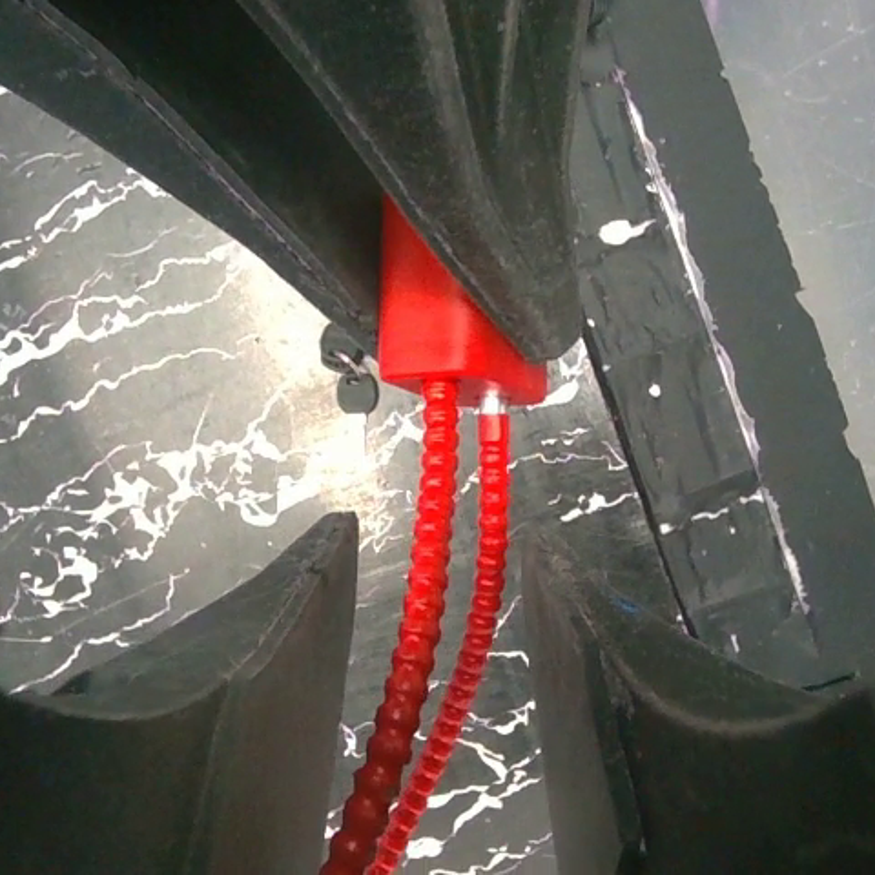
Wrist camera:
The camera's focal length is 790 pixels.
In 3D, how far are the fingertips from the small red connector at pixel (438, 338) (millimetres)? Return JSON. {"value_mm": 50}
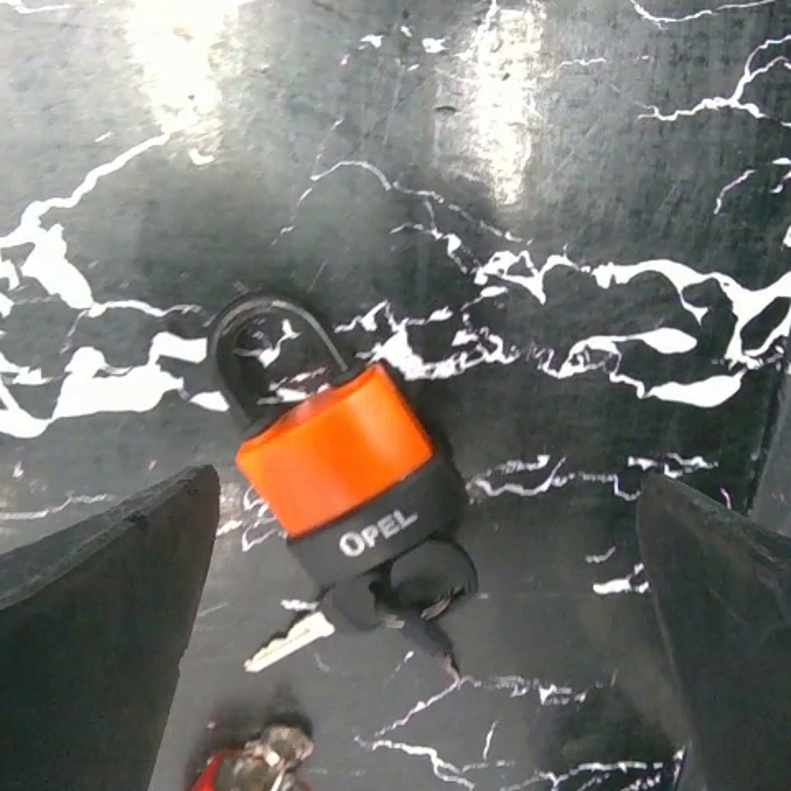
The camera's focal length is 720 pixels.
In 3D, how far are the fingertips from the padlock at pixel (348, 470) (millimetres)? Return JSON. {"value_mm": 28}
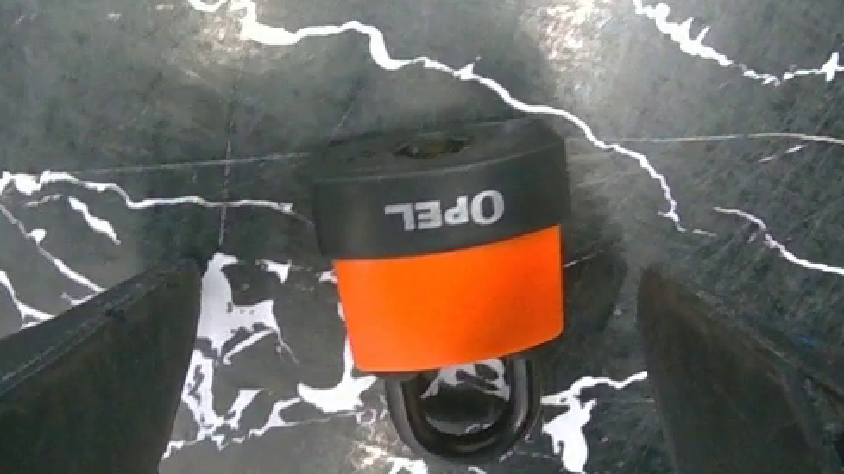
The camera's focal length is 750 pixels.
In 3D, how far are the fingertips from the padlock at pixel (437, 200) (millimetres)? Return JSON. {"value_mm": 28}
